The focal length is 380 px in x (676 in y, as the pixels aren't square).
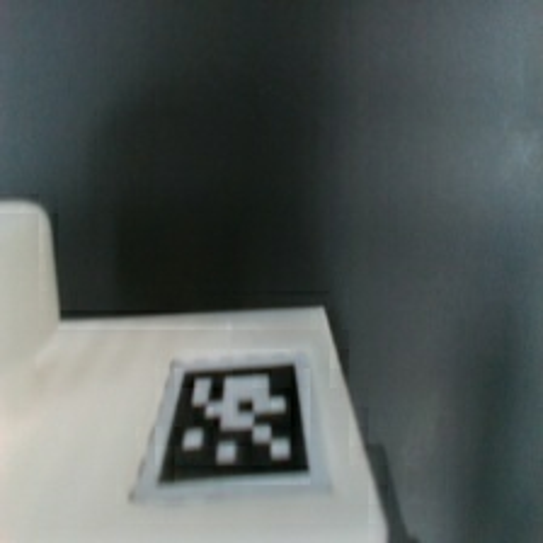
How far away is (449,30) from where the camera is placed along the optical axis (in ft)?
0.254

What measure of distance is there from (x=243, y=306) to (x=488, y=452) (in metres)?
0.062

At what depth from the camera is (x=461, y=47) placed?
0.256 feet

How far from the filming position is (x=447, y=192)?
0.082 m

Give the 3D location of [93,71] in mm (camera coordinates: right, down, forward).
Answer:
(-36, -22, 76)

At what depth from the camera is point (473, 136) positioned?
0.265 feet

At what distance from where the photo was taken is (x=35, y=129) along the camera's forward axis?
0.253 ft

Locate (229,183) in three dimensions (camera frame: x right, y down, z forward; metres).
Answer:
(-0.010, -0.010, 0.080)

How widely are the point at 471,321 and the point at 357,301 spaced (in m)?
0.026

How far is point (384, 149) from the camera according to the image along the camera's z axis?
0.081 metres

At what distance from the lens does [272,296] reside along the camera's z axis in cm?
8.4

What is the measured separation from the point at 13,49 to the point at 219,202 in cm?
4.3

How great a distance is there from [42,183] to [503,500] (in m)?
0.113

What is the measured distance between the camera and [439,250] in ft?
0.277

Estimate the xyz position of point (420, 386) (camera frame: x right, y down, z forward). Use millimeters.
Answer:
(34, 16, 89)

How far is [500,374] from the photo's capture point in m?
0.089

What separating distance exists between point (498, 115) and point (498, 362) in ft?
0.104
